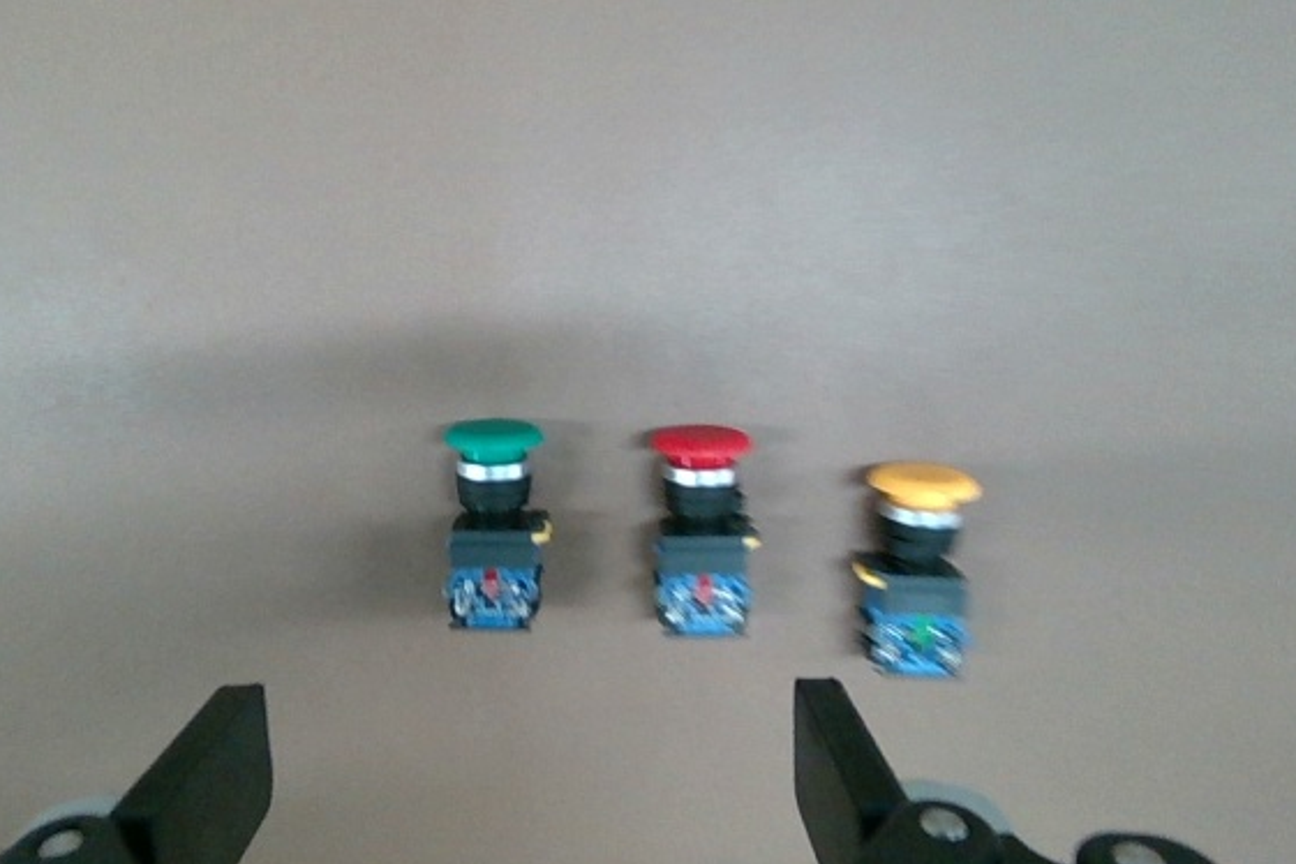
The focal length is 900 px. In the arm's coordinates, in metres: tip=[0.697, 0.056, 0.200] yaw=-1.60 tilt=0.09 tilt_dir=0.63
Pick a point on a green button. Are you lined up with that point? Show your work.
Green button: pixel (497, 537)
Spot straight below the gripper: (585, 494)
Offset right in the image ~ -0.032 m
Offset up in the image ~ -0.010 m
Image right, in the arm's axes = (cos(yaw), sin(yaw)) = (cos(-1.60), sin(-1.60)) = (-0.029, -1.000)
Image up, in the arm's axes = (-sin(yaw), cos(yaw)) = (1.000, -0.029)
Move = offset right * image right + offset up * image up = -0.032 * (-0.029, -1.000) + (-0.010) * (1.000, -0.029) = (-0.009, 0.032) m
Goal = tip + move = (0.697, 0.056) + (-0.009, 0.032) = (0.688, 0.088) m
Length of the move = sqrt((-0.009)**2 + 0.032**2) = 0.033 m
Lined up (within 0.02 m)? 0.033 >= 0.02, so no
